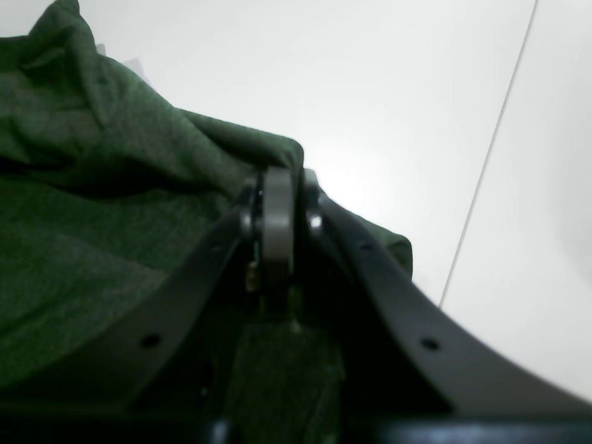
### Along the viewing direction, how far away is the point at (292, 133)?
200 millimetres.

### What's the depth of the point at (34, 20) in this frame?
214 millimetres.

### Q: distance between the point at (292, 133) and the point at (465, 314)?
140 millimetres.

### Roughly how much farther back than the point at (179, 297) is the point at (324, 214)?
31 millimetres.

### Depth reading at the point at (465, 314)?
186 millimetres.

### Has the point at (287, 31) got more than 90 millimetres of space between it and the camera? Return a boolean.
True

